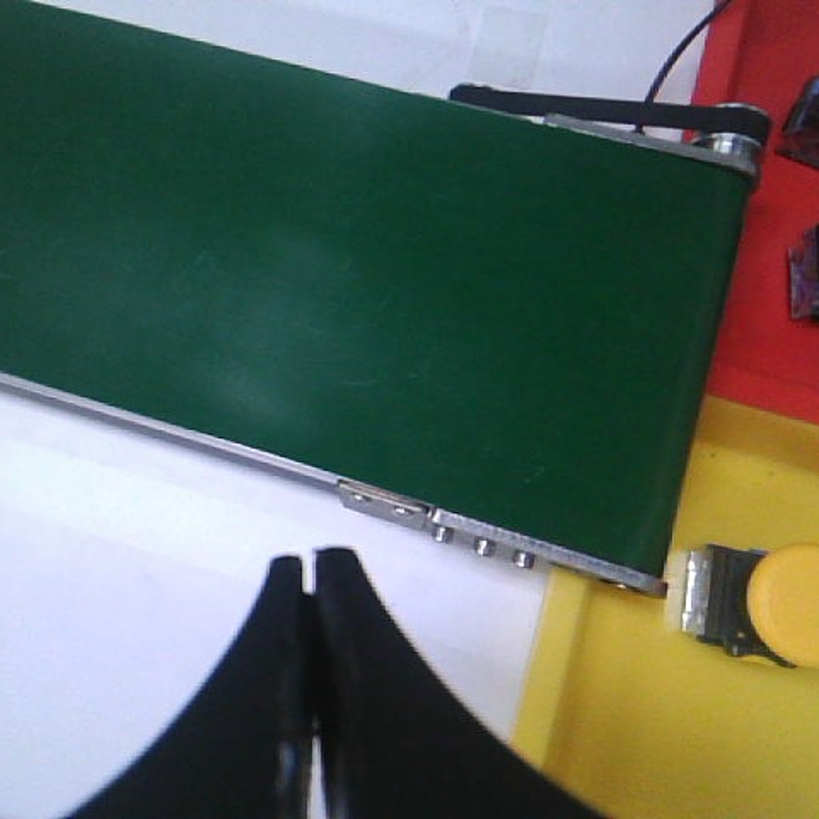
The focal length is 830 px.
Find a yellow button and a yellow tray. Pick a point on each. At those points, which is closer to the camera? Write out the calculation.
Yellow button: at (802, 587), depth: about 25.5 cm
Yellow tray: at (659, 726), depth: about 31.8 cm
Depths: 25.5 < 31.8
Closer to the camera: yellow button
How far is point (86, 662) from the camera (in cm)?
34.6
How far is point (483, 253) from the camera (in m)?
0.29
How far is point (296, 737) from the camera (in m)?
0.07
